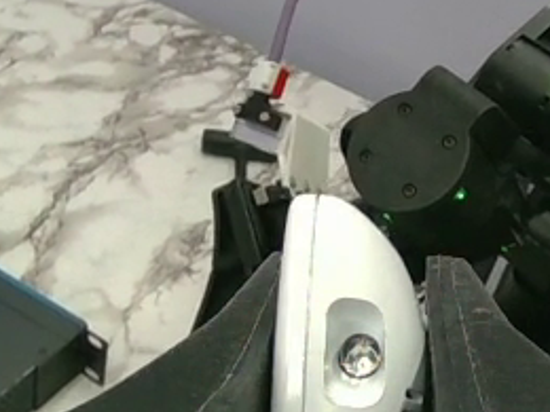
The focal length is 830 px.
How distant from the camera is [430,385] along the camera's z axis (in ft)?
0.334

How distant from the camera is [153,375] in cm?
9.6

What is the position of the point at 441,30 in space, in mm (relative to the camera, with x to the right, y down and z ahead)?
(184, -194, 895)

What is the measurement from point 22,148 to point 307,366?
701mm

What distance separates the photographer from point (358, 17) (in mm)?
933

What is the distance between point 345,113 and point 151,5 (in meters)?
0.282

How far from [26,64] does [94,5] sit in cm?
15.7

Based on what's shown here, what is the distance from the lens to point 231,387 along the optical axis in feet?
0.297

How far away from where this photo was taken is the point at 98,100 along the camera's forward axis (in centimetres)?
84.0

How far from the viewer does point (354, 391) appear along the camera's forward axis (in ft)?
0.319

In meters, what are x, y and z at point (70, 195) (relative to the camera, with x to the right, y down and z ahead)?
(-0.166, -0.010, 0.724)

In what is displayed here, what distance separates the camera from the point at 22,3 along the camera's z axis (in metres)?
0.957

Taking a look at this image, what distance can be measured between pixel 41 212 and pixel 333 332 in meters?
0.632

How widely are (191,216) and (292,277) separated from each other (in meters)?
0.634

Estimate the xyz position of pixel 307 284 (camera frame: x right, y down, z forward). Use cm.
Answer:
(0.4, 0.9, 10.2)

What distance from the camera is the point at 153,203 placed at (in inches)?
28.95

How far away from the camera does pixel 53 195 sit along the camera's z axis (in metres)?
0.720
